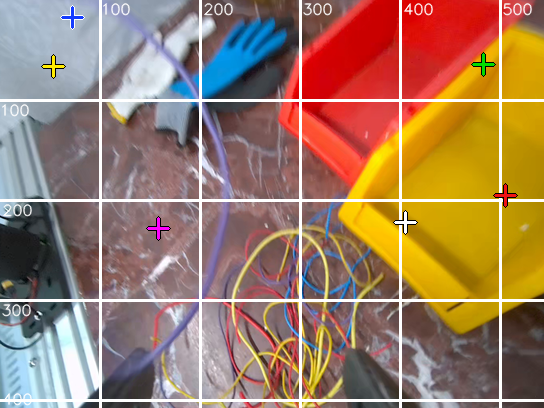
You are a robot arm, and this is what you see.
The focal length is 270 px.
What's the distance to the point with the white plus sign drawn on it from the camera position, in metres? ~0.264 metres
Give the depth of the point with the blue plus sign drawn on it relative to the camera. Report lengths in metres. ~0.462 metres
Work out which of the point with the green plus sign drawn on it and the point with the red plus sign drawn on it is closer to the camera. the point with the green plus sign drawn on it
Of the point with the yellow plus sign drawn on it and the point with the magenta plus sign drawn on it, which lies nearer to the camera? the point with the magenta plus sign drawn on it
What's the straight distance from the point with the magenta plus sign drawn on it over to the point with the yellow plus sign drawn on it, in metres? ~0.423 metres
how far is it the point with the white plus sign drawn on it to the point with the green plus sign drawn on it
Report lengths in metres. ~0.128 metres
